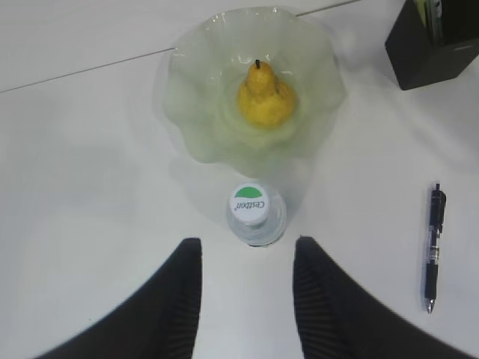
**Question:** The camera defines the axes x right, y down, z forward. What's the position of the yellow pear relative to it in centimeters?
**Answer:** (2.9, -7.9, 42.6)

